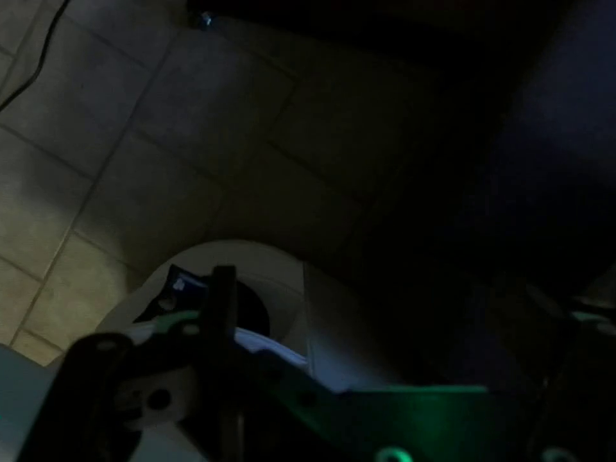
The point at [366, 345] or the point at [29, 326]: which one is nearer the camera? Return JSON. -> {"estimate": "point at [366, 345]"}
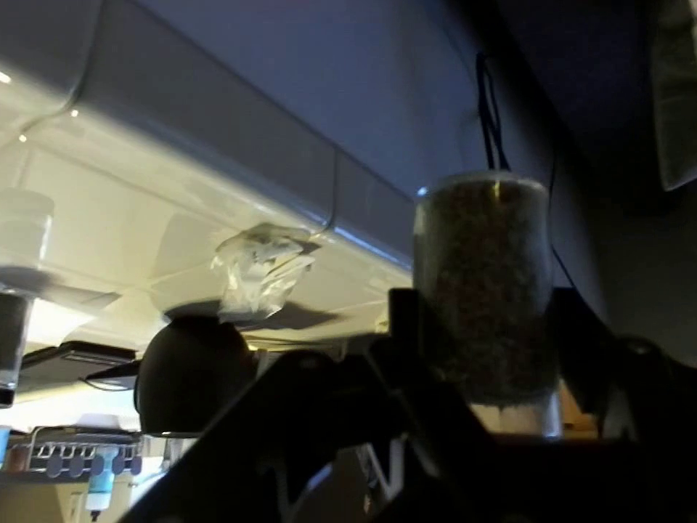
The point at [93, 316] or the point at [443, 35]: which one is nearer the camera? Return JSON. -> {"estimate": "point at [93, 316]"}
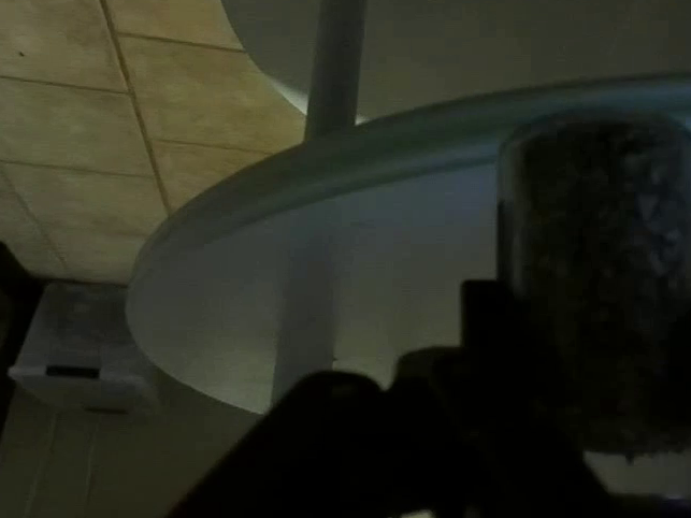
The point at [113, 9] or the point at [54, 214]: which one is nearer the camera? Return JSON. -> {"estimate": "point at [113, 9]"}
